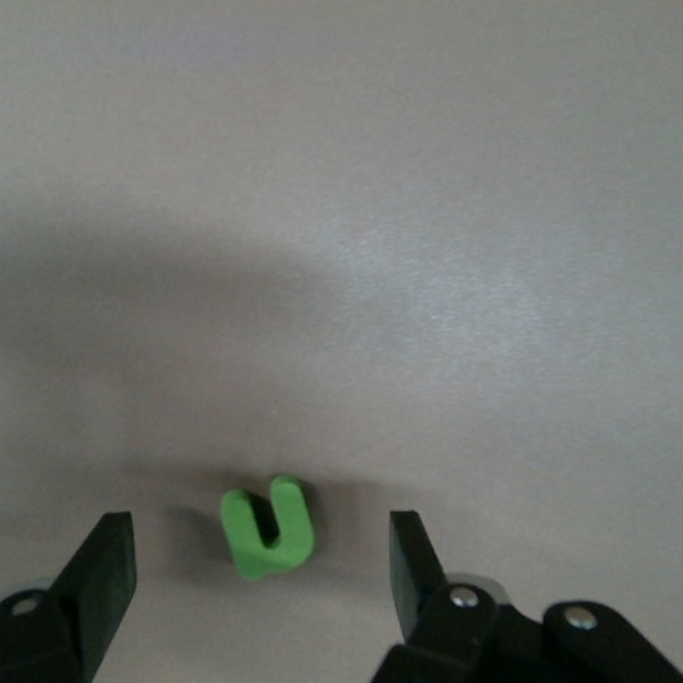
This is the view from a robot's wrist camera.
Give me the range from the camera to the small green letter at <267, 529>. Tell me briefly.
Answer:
The estimated depth of the small green letter at <267, 529> from the camera is 17.1 cm.
